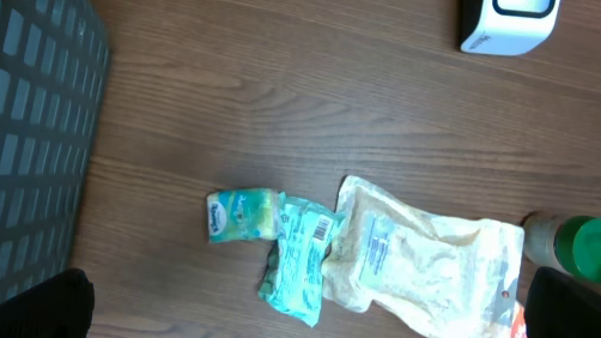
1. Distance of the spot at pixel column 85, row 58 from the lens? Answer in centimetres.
About 35.0 cm
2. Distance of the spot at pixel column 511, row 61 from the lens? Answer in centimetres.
About 48.6 cm
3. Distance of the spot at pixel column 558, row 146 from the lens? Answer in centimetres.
About 49.1 cm
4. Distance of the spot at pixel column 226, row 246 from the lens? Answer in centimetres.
About 44.4 cm
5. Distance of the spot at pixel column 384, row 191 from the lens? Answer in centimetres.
About 45.7 cm
